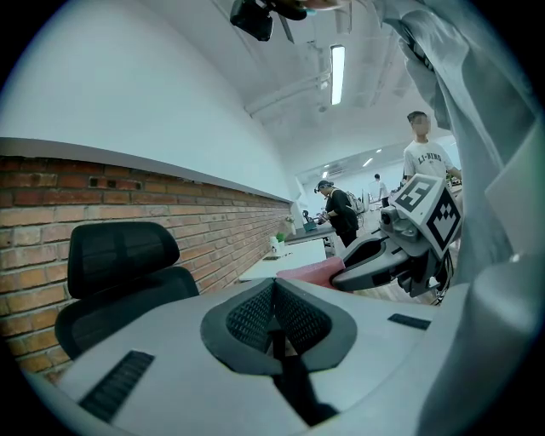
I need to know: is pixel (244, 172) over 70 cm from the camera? yes
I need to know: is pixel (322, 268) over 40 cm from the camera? no
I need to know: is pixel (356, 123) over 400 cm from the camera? no
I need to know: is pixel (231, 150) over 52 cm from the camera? yes
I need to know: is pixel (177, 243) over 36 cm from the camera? yes
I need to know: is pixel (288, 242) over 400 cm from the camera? no
